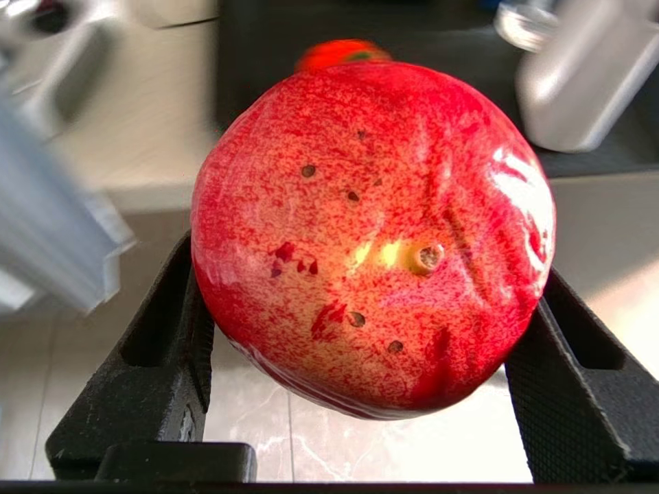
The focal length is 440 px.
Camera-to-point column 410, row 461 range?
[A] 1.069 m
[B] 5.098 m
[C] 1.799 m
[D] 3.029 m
[A] 1.069 m

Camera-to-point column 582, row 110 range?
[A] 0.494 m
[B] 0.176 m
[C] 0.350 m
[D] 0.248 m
[C] 0.350 m

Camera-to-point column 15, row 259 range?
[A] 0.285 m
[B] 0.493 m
[A] 0.285 m

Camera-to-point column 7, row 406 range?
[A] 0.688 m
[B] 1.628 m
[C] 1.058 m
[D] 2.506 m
[C] 1.058 m

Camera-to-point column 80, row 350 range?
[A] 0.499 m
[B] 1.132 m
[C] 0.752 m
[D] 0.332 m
[B] 1.132 m

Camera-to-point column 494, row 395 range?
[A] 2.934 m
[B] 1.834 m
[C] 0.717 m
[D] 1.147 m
[D] 1.147 m

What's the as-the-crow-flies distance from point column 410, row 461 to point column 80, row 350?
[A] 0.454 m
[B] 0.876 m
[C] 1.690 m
[B] 0.876 m

